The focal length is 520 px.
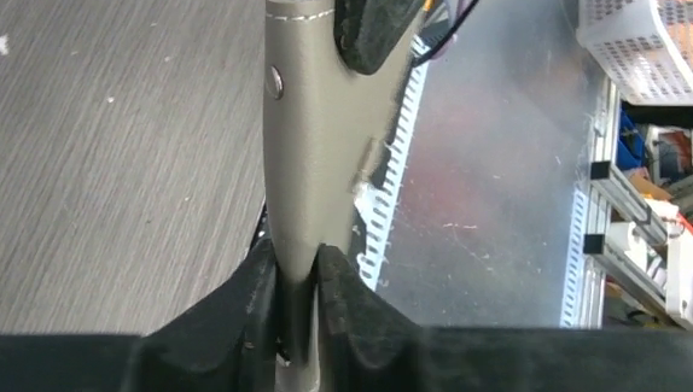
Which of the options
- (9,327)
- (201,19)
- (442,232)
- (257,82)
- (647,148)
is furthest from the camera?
(647,148)

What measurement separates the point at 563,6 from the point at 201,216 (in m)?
0.661

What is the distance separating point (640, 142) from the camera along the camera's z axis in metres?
3.509

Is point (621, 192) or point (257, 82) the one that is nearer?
point (257, 82)

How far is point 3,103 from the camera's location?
0.263m

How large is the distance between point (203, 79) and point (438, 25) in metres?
0.290

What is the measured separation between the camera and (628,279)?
32.03 inches

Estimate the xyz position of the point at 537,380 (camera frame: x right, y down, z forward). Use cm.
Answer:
(1.2, 1.1, 3.4)

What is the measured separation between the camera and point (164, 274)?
322 mm

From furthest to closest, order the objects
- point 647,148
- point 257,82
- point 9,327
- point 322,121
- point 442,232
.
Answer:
point 647,148 → point 442,232 → point 257,82 → point 9,327 → point 322,121

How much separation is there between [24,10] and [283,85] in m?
0.258

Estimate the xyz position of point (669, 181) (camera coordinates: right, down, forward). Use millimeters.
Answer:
(2084, -97, 3534)

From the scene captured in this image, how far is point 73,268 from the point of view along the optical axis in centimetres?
28.4

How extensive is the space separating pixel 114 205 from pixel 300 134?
24.0cm

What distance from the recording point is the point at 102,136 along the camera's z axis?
0.300 m

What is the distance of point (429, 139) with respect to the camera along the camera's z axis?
52.1 cm

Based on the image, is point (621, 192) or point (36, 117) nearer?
point (36, 117)

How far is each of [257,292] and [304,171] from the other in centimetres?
2.6

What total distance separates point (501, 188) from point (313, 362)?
1.678 feet

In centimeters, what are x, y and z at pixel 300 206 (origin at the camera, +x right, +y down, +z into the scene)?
(-1.0, 0.2, 11.1)

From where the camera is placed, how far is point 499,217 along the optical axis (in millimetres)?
600

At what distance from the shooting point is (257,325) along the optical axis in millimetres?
89

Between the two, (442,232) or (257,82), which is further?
(442,232)
